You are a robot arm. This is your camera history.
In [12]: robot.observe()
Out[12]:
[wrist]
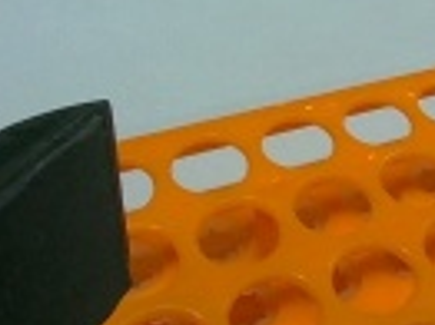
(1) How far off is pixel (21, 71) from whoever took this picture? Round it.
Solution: 11 inches
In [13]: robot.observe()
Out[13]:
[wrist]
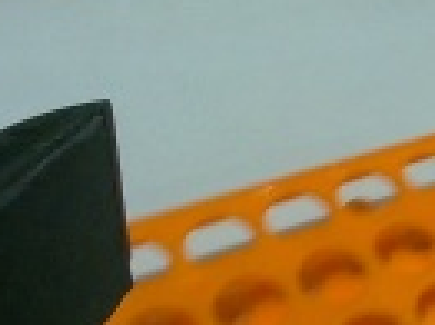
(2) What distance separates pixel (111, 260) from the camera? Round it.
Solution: 3 inches
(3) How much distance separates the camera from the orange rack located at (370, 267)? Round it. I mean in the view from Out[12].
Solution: 6 inches
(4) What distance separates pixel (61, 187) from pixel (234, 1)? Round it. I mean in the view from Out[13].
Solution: 12 inches
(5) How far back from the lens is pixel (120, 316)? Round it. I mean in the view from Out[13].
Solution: 7 inches
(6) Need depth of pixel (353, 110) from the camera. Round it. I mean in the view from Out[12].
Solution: 8 inches
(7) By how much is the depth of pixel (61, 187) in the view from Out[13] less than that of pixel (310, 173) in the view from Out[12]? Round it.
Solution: 4 inches
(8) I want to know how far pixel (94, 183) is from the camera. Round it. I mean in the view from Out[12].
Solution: 3 inches
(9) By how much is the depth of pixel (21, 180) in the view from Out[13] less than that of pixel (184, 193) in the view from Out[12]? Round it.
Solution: 4 inches
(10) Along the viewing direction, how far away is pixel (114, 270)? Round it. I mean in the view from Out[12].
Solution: 4 inches
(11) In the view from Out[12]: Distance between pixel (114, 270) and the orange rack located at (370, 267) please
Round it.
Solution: 3 inches
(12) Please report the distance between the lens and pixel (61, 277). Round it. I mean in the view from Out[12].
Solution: 3 inches
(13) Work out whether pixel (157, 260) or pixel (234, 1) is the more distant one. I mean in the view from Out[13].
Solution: pixel (234, 1)
